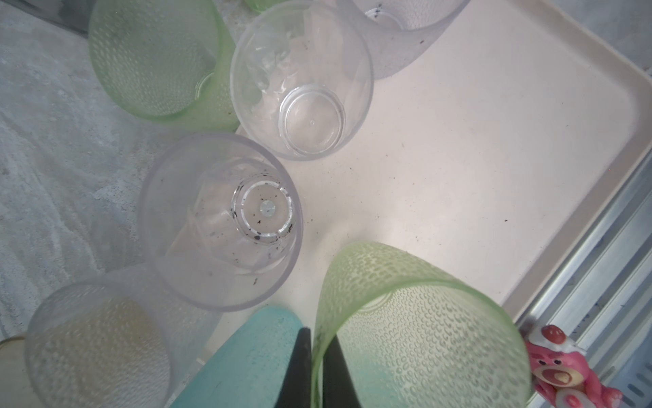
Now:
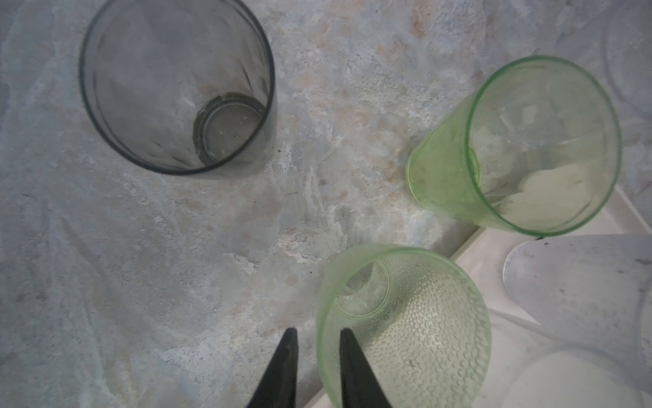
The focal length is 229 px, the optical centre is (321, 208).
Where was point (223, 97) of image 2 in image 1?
out of view
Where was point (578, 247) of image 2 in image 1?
out of view
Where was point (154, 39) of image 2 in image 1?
out of view
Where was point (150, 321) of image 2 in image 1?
[79, 172]
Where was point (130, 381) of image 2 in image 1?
[79, 219]
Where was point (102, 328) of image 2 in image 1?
[49, 184]
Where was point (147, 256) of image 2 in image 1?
[62, 123]
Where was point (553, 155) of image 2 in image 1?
out of view
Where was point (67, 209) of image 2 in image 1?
[0, 103]
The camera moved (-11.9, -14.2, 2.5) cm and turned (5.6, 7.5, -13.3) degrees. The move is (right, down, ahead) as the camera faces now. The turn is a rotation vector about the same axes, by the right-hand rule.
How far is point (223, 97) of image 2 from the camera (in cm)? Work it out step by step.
Match in image 1: out of view, so can't triangulate
Depth ≈ 16.5 cm
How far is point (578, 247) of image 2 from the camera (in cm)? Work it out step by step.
Match in image 1: out of view, so can't triangulate
Depth ≈ 13.3 cm
